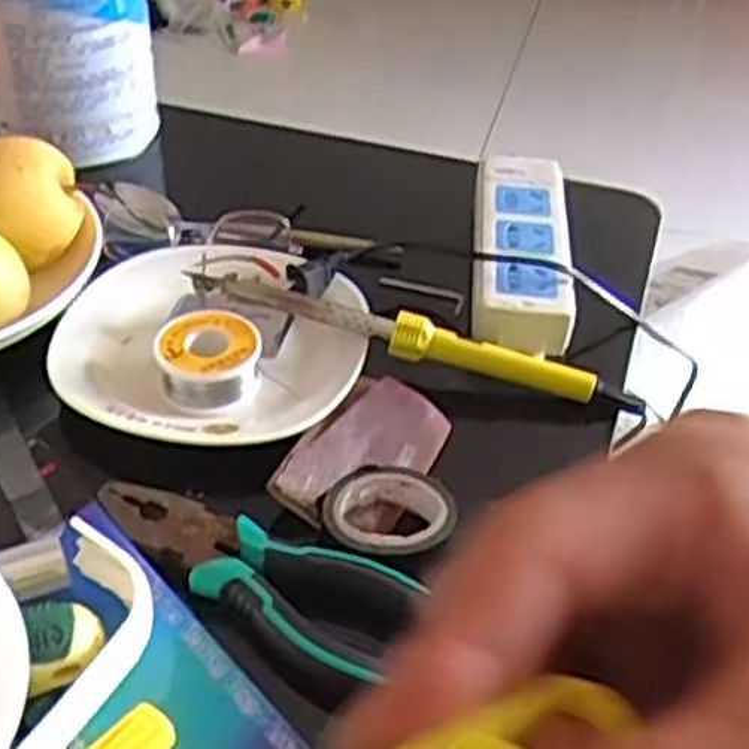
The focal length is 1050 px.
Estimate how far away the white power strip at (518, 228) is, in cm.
65.0
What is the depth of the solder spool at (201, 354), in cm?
55.1
